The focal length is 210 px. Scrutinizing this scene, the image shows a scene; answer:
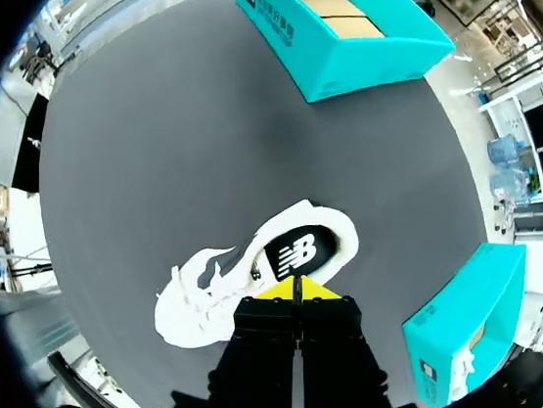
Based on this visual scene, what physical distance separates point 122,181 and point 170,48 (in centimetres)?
27.8

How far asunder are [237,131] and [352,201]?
196 mm

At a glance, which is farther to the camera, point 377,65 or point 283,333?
point 377,65

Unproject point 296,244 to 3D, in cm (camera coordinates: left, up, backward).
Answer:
(-2.9, -4.7, -23.6)

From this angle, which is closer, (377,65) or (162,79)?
(377,65)

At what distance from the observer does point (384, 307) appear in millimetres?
273

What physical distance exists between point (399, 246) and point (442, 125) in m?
0.289

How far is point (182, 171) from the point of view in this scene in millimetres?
276

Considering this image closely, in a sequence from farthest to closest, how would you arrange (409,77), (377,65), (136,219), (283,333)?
(409,77) → (136,219) → (377,65) → (283,333)

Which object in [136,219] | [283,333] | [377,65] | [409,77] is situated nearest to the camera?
[283,333]

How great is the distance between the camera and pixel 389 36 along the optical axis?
0.980 feet

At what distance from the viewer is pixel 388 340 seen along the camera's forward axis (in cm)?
26.9

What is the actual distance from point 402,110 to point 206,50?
388 millimetres

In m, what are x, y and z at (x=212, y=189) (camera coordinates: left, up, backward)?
(0.081, 0.020, -0.276)

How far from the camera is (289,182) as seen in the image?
280 mm

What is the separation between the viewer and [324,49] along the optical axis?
179 millimetres

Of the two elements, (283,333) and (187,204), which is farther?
(187,204)

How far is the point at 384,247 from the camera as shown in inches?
11.01

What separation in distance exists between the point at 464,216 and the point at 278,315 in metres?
0.458

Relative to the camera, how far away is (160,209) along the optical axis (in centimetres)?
27.0

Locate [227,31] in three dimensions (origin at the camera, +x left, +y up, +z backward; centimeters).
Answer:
(10.4, 34.1, -29.9)

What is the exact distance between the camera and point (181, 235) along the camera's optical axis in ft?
0.882

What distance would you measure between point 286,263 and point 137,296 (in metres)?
0.253
